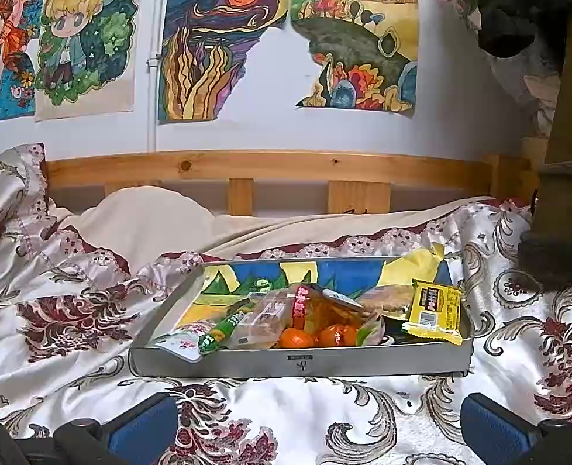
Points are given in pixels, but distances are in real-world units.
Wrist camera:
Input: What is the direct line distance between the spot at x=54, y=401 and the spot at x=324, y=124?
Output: 26.8 inches
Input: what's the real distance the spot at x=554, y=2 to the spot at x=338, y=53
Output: 18.0 inches
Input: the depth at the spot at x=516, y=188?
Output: 29.6 inches
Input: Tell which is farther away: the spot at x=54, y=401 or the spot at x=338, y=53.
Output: the spot at x=338, y=53
